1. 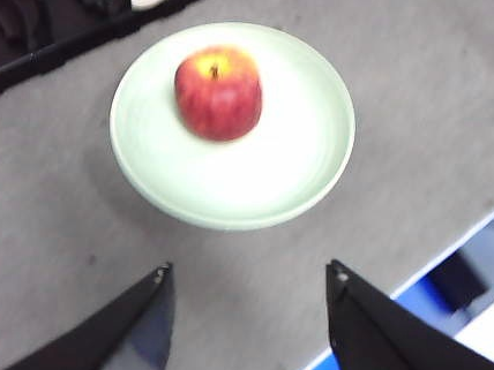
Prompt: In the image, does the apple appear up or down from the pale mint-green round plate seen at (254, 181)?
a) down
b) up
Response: b) up

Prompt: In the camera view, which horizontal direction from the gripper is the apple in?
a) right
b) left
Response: b) left

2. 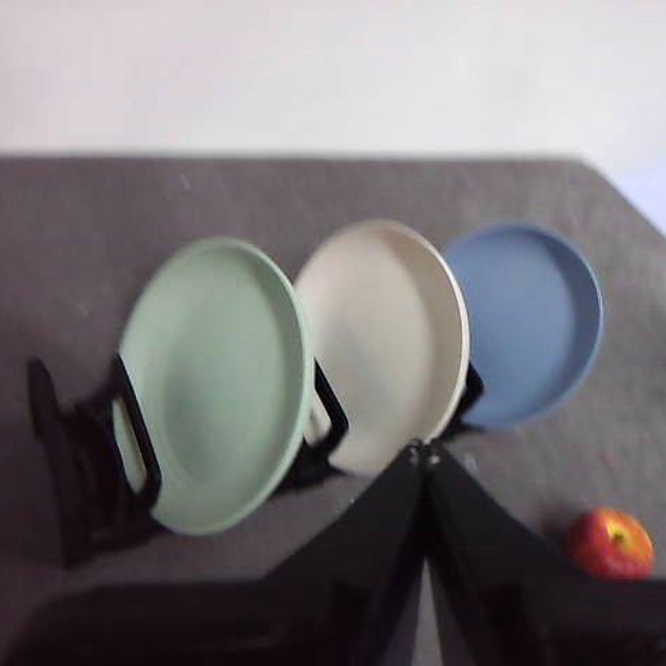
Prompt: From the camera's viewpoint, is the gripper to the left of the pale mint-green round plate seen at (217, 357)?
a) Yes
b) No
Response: b) No

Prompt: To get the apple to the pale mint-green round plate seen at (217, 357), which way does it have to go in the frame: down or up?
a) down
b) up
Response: b) up

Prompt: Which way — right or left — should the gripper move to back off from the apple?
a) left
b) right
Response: a) left

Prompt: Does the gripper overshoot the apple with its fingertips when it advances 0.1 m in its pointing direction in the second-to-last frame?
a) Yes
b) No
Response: b) No

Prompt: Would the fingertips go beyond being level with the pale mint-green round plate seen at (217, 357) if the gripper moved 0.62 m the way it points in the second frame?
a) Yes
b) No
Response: a) Yes

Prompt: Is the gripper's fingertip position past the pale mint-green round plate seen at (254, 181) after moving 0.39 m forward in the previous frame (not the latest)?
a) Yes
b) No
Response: a) Yes

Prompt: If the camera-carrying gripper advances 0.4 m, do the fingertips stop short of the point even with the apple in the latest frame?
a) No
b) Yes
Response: a) No

